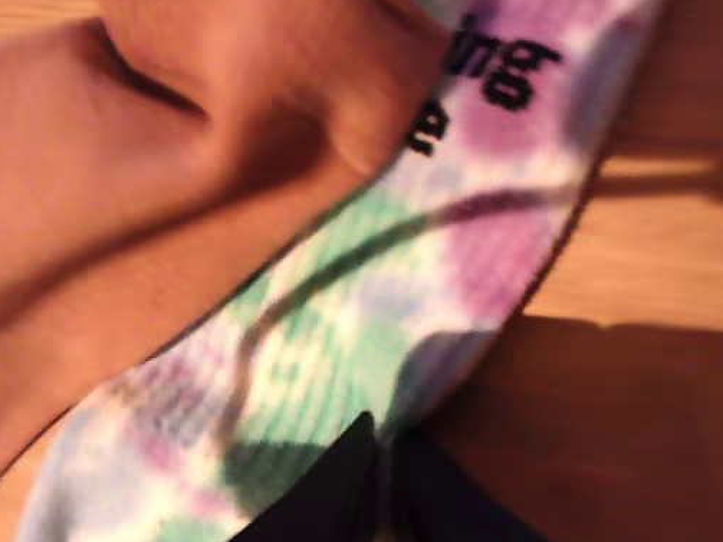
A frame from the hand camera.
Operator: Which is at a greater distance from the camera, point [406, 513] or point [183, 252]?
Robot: point [183, 252]
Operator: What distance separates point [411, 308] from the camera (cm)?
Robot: 12.3
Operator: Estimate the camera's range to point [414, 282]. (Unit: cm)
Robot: 12.3
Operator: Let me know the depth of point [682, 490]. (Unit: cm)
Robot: 11.6
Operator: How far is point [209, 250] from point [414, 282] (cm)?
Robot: 4.2
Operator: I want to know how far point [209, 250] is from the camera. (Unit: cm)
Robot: 13.1
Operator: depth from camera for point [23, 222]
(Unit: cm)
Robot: 12.8
